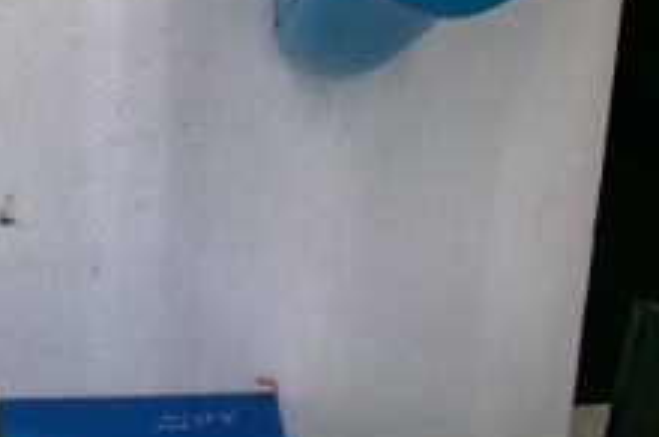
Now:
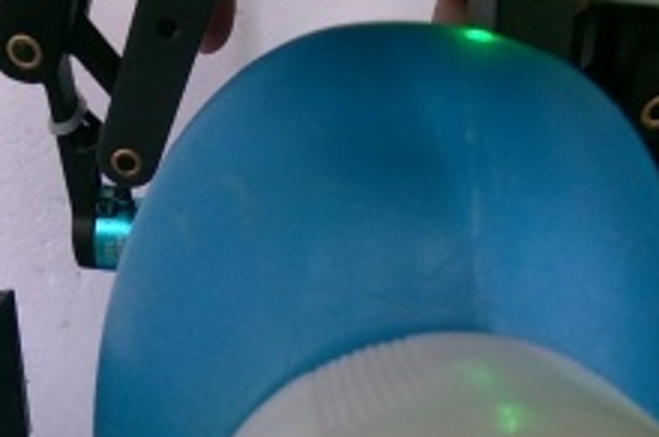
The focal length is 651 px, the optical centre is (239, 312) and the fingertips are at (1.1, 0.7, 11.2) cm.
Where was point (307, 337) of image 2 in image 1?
out of view
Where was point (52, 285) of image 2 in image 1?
[126, 160]
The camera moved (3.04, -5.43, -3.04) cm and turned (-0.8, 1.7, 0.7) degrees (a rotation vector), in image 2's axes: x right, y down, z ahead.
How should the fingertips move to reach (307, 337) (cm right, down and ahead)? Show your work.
In image 1: out of view, so can't triangulate
Estimated depth ≈ 6.5 cm
Right of the camera = (x − centre x) × depth ÷ focal length = (307 − 239) × 6.5 ÷ 651 = 0.7 cm
Down from the camera = (y − centre y) × depth ÷ focal length = (337 − 312) × 6.5 ÷ 651 = 0.2 cm
From the fingertips = (right, down, depth) − fingertips = (0.7, 0.2, 6.5) − (1.1, 0.7, 11.2) = (-0.4, -0.5, -4.7) cm
Between the fingers? no
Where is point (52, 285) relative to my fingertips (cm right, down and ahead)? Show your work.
In image 1: (126, 160)
Lens distortion: small
Without the rotation = (126, 160) rotated by (0.8, -1.7, -0.7) degrees = (104, 151)
Shift in y = 151 − 285 = -134 px
Pixels from centre = 151 − 312 = -161 px
Depth = (focal length × move down − pixels from centre × move ahead) ÷ shift = (651 × (-5.43) − (-161) × (-3.04)) ÷ (-134) = (-3534.93 − 489.44) ÷ (-134) = -4024.37 ÷ (-134) = 30.0 cm
Right of the camera = (x − centre x) × depth ÷ focal length = (52 − 239) × 30.0 ÷ 651 = -8.6 cm
Down from the camera = (y − centre y) × depth ÷ focal length = (285 − 312) × 30.0 ÷ 651 = -1.2 cm
From the fingertips = (right, down, depth) − fingertips = (-8.6, -1.2, 30.0) − (1.1, 0.7, 11.2) = (-9.7, -1.9, 18.8) cm
Between the fingers? no
